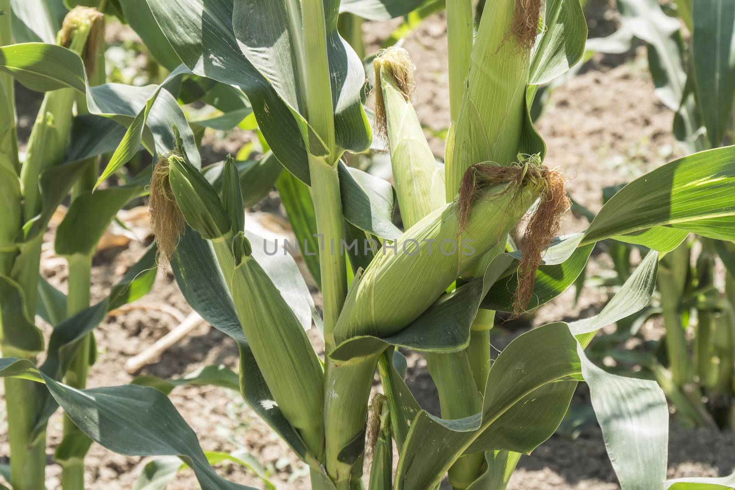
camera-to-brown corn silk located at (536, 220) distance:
79.0 cm
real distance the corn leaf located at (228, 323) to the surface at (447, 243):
24.7 cm
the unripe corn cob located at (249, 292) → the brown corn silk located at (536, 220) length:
22.9 cm
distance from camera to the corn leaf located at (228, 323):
95.1 cm
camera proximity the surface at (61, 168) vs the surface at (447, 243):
the surface at (447, 243)
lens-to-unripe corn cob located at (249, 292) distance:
85.7 cm
